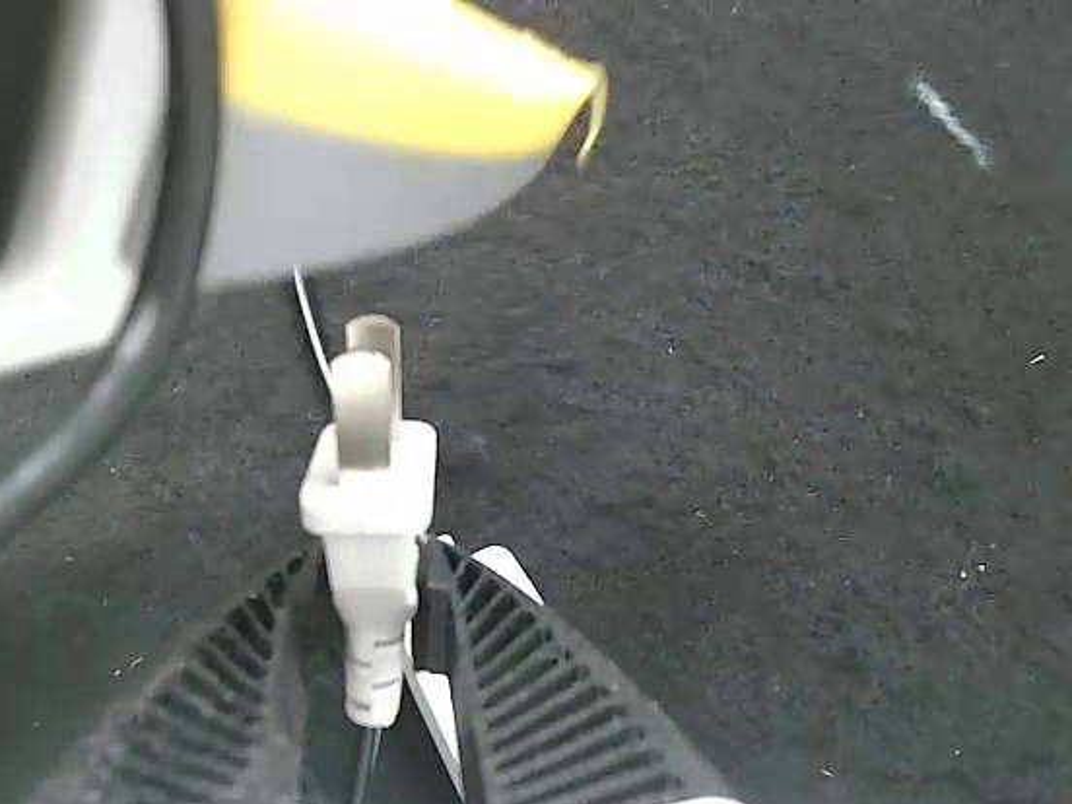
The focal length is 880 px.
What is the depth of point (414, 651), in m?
0.13
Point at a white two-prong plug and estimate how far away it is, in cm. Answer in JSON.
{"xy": [366, 494], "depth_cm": 11.3}
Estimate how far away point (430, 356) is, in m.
0.21
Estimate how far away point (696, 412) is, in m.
0.22
